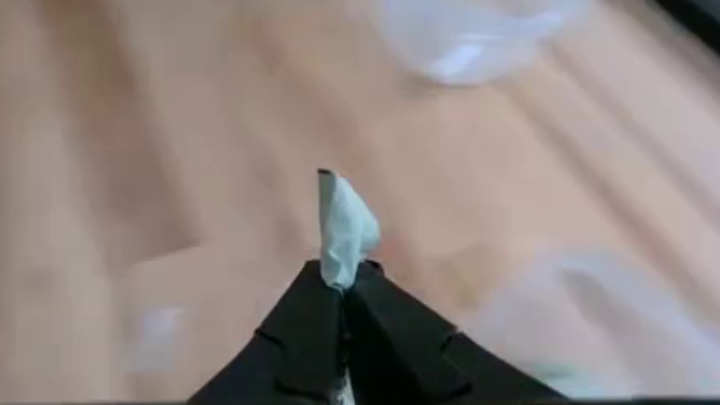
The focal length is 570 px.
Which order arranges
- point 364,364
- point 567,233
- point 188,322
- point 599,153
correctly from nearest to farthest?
1. point 364,364
2. point 188,322
3. point 567,233
4. point 599,153

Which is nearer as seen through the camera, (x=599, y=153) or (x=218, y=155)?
(x=218, y=155)

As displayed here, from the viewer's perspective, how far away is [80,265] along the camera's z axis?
0.697ft

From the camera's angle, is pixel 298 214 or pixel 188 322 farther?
pixel 298 214

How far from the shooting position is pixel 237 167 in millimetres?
253

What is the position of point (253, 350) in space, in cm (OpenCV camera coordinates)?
(-1.3, 1.8, 6.9)

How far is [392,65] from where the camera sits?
30.9 centimetres

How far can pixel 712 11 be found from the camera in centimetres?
35.8

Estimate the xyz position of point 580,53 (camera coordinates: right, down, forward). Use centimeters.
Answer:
(12.6, -8.7, 34.0)

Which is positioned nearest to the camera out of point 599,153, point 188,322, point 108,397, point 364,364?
point 364,364

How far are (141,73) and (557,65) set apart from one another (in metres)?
0.229

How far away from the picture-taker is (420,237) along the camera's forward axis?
24.8 cm

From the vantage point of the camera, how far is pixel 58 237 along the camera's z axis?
21.7cm

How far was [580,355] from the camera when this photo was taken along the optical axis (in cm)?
23.0

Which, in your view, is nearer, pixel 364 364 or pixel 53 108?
pixel 364 364

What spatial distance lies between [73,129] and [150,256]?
3.15 inches

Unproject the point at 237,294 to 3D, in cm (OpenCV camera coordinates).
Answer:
(-4.8, 3.6, 21.8)

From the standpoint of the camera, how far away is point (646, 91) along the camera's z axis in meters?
0.329

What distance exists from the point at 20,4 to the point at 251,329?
0.762ft

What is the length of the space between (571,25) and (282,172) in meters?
0.212

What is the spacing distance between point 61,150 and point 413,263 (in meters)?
0.165

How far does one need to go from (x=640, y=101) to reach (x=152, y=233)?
0.265 meters

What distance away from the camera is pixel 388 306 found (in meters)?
0.085
